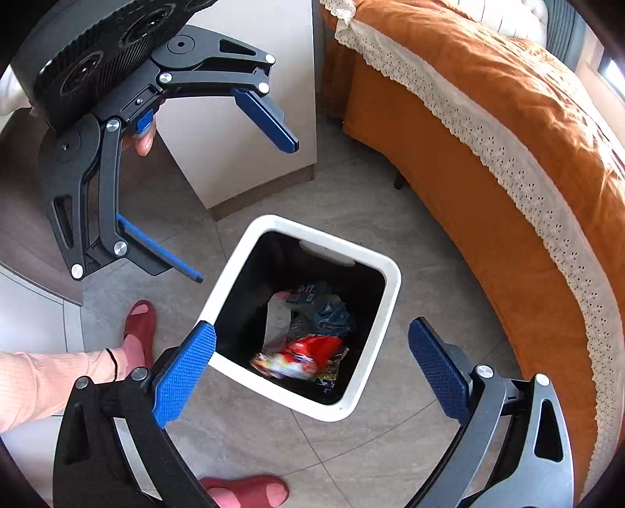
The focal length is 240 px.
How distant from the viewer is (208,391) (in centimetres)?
47.8

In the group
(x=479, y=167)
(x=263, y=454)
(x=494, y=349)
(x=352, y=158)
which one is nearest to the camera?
(x=479, y=167)

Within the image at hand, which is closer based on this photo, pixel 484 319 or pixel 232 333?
pixel 232 333

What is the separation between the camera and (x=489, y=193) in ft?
1.036

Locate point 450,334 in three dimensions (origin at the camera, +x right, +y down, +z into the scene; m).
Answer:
(0.355, 0.199, 0.514)

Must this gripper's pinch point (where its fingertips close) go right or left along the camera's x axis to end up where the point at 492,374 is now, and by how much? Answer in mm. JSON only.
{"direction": "right", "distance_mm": 62}

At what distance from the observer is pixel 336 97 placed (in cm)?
65.4

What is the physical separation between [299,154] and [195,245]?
385mm

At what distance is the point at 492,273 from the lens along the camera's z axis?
1.267 ft

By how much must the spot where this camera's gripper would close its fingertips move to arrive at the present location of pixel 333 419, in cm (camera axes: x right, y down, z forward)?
(2.2, 13.7, 8.2)

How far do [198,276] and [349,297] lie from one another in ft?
1.146

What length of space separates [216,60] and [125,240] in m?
0.117

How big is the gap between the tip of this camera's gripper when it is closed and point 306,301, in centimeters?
31.6

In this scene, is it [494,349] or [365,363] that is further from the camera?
[494,349]

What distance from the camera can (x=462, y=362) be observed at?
0.229ft

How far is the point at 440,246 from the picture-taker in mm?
613

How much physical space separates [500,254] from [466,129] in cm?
23.5

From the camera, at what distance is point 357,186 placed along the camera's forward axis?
70.1 centimetres

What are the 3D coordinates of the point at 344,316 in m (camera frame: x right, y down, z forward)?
(0.060, 0.110, 0.428)

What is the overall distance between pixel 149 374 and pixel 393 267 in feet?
0.887

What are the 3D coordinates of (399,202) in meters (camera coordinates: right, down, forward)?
(0.262, -0.163, 0.676)

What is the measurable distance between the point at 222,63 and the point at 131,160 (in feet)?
2.895

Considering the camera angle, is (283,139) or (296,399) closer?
(283,139)

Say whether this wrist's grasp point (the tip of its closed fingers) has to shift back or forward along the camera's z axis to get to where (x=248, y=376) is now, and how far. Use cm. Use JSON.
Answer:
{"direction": "forward", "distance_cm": 10.7}

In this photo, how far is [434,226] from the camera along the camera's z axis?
63.9 centimetres

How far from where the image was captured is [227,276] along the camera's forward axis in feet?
0.937

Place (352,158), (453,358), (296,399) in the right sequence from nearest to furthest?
(453,358)
(296,399)
(352,158)
